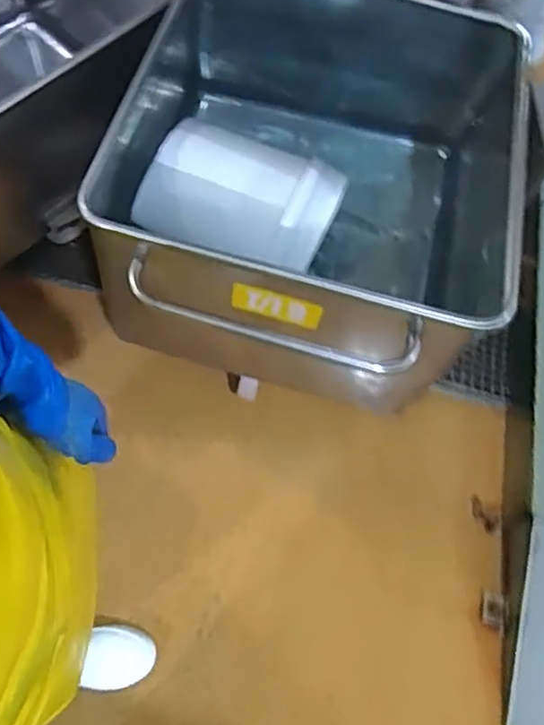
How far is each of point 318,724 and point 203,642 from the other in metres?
0.249

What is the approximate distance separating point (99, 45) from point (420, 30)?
24.84 inches

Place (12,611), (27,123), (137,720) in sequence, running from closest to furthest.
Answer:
1. (12,611)
2. (27,123)
3. (137,720)

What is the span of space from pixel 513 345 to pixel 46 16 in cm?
148.3

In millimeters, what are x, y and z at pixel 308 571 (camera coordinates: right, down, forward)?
(65, 417, 1428)

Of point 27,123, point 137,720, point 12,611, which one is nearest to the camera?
point 12,611

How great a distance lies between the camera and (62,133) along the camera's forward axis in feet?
3.890

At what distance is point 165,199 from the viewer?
1.081 m

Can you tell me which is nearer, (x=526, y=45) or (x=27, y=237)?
(x=526, y=45)

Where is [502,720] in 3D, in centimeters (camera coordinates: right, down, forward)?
(40.9, 64.1, 136.8)

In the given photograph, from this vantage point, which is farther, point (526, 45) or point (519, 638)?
point (519, 638)

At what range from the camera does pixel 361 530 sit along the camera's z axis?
1.476 meters

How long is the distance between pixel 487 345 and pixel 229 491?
0.703 meters

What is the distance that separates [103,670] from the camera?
4.172ft

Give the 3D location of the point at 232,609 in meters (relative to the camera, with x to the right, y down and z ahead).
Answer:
(-0.088, 0.480, 1.371)

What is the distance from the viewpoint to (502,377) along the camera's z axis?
158.6 cm

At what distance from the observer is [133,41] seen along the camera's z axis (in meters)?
1.090

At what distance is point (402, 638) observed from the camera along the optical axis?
1.402m

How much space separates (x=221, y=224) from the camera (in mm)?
1078

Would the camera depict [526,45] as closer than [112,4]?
Yes

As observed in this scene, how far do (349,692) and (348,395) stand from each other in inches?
21.98

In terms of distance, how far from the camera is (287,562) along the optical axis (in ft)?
4.683

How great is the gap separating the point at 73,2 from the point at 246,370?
3.565 ft
